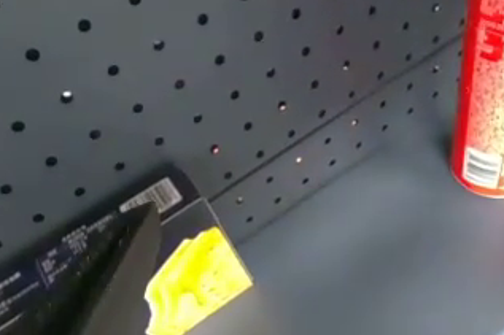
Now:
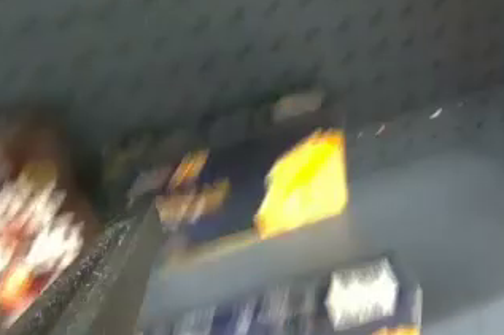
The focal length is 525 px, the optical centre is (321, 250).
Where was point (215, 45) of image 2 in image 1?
[7, 165]
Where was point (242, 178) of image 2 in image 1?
hidden
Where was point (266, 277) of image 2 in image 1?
out of view
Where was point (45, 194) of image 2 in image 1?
out of view
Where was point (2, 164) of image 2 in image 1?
out of view
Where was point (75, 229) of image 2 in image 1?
out of view
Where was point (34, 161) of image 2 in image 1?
out of view
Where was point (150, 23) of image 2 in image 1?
out of view
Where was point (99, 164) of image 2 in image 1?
out of view
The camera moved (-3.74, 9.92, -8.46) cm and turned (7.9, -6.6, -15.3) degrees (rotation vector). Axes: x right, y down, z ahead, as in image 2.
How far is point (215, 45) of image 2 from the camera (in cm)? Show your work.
Match in image 1: (7, 165)
Lens distortion: small
Without the rotation = (7, 165) rotated by (-7.9, 6.6, 15.3) degrees = (110, 174)
Disparity in y = 174 − 45 = 129 px
Pixels from centre = 174 − 250 = -76 px
Depth = (focal length × move down − pixels from centre × move ahead) / disparity = (525 × 9.92 − (-76) × (-8.46)) / 129 = (5208 − 642.96) / 129 = 4565.04 / 129 = 35.4 cm
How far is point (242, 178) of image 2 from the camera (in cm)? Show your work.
Match in image 1: hidden, so can't triangulate
Depth by eye ≈ 38.6 cm
